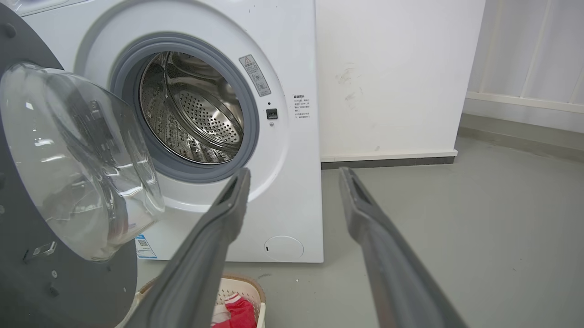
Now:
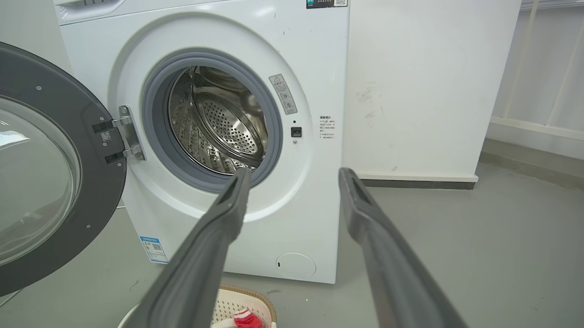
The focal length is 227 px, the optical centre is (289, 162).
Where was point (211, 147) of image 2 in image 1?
[192, 139]
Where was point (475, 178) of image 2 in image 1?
[455, 152]
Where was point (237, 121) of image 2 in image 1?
[216, 111]
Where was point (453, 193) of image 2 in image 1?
[434, 168]
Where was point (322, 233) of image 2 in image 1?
[306, 214]
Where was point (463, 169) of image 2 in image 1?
[443, 145]
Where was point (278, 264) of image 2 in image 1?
[266, 248]
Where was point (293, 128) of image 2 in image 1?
[268, 110]
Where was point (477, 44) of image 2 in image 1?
[449, 20]
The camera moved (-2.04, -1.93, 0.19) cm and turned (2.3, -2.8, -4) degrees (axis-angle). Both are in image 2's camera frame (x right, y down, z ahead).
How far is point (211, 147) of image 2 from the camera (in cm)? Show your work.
Match in image 1: (192, 139)
Lens distortion: small
Without the rotation = (192, 139) rotated by (-2.3, 2.8, 4) degrees = (207, 142)
Shift in y = 142 − 147 = -5 px, too small to triangulate
Depth ≈ 88.4 cm
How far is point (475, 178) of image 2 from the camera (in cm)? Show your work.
Match in image 1: (455, 152)
Lens distortion: small
Without the rotation = (455, 152) rotated by (-2.3, 2.8, 4) degrees = (473, 173)
Shift in y = 173 − 178 = -5 px, too small to triangulate
Depth ≈ 104.0 cm
